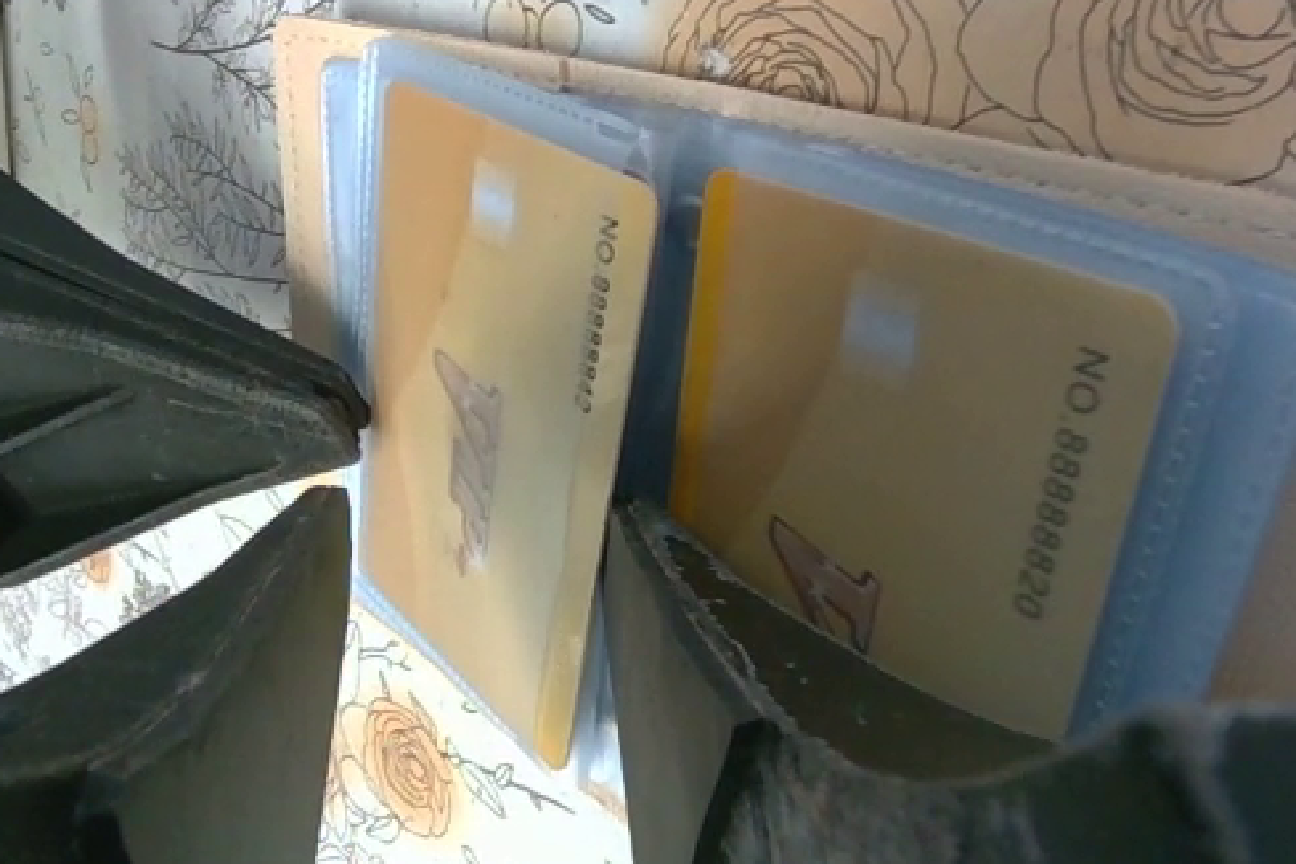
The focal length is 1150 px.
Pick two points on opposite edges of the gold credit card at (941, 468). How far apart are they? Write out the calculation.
Actual size ≈ 4.8 cm
Edges: (681, 393), (1124, 522)
Apparent size = √((1124 - 681)² + (522 - 393)²) = 461 px
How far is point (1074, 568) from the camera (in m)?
0.098
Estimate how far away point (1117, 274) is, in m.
0.093
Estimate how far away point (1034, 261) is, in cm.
9.7
